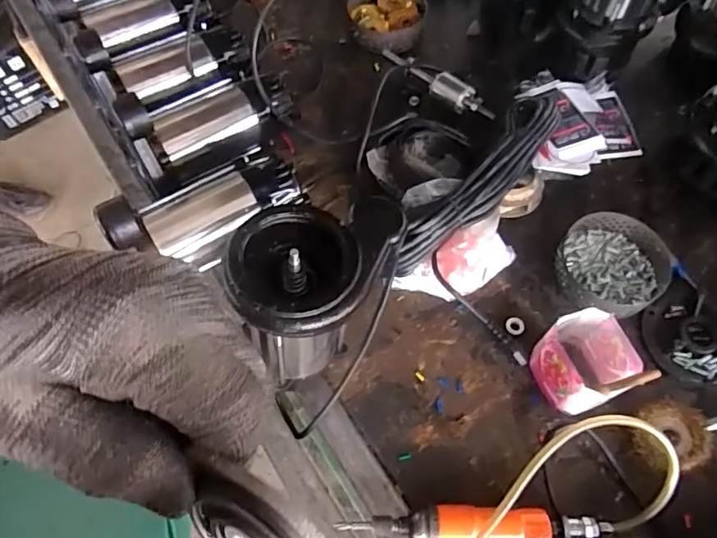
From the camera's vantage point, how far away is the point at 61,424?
160 millimetres

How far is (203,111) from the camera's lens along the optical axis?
0.73 metres

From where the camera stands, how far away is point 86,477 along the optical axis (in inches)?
6.33

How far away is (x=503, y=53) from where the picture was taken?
819 millimetres

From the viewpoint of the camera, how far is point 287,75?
87.3 centimetres

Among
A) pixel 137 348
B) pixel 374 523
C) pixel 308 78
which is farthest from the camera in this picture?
pixel 308 78

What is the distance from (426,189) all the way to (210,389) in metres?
0.56

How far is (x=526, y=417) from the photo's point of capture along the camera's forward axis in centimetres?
62.7

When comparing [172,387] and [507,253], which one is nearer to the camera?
[172,387]

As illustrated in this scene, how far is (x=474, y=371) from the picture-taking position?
0.65 m

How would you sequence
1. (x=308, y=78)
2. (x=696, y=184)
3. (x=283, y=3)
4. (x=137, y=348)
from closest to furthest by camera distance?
(x=137, y=348) → (x=696, y=184) → (x=308, y=78) → (x=283, y=3)

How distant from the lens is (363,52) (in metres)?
0.91

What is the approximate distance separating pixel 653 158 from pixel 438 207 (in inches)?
15.31

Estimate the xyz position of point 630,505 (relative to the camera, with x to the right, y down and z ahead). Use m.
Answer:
(0.295, 0.257, 0.581)

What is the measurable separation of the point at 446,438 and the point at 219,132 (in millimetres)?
491

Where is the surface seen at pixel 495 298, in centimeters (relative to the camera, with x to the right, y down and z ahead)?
(17.7, 3.9, 69.3)

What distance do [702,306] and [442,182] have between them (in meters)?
0.36

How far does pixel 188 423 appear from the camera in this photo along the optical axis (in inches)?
6.37

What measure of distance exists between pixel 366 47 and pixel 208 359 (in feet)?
2.77

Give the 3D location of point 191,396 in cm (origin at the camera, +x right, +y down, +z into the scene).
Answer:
(-5.0, 3.8, 16.0)

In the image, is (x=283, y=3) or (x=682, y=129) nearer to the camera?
(x=682, y=129)

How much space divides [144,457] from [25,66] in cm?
184.5

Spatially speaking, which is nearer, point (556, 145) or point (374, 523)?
point (374, 523)
